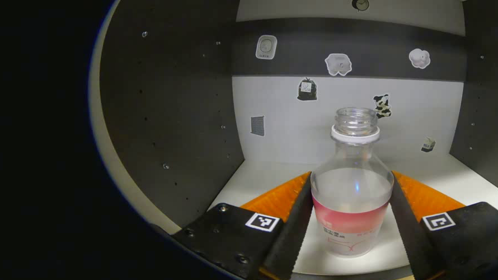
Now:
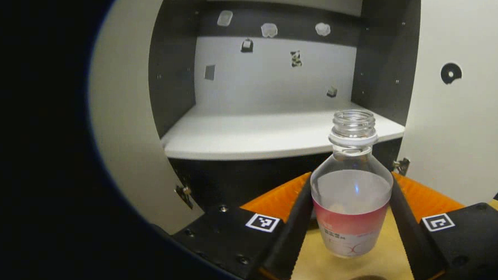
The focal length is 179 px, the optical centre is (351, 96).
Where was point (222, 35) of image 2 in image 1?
[267, 73]
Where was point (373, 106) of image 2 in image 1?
[483, 168]
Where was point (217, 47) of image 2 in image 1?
[263, 91]
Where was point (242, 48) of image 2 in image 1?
[300, 93]
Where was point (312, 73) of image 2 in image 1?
[402, 122]
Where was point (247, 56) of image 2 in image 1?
[308, 104]
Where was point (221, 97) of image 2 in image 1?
[278, 158]
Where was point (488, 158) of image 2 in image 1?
out of view
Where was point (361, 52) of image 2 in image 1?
[469, 91]
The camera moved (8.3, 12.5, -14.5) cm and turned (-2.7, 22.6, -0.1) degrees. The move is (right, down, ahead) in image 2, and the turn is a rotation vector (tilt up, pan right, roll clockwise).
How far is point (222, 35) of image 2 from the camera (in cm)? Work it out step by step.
Same point in image 1: (267, 73)
Lens distortion: too large to triangulate
Depth ≈ 36.1 cm
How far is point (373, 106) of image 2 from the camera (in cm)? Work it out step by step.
Same point in image 1: (483, 168)
Lens distortion: too large to triangulate
Depth ≈ 48.7 cm
